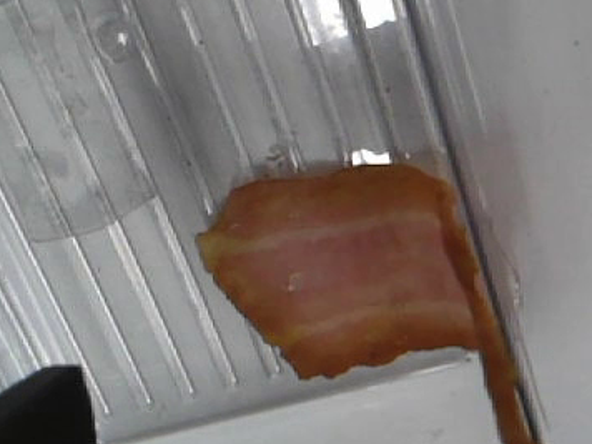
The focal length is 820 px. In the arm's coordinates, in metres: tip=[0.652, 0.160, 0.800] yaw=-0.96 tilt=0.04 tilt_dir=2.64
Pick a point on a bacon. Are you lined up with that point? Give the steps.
Bacon: pixel (348, 273)
Spot straight below the gripper: (422, 241)
Offset right in the picture ≈ -0.017 m
Offset up in the picture ≈ -0.008 m
Picture right, in the arm's axes = (cos(yaw), sin(yaw)) = (cos(-0.96), sin(-0.96)) = (0.574, -0.819)
Picture up, in the arm's axes = (-sin(yaw), cos(yaw)) = (0.819, 0.574)
Move = offset right * picture right + offset up * picture up = -0.017 * (0.574, -0.819) + (-0.008) * (0.819, 0.574) = (-0.016, 0.009) m
New position = tip + move = (0.652, 0.160) + (-0.016, 0.009) = (0.636, 0.169) m
Distance to move = sqrt((-0.016)^2 + 0.009^2) = 0.018 m
Lined up (within 0.02 m)? 0.018 < 0.02, so yes
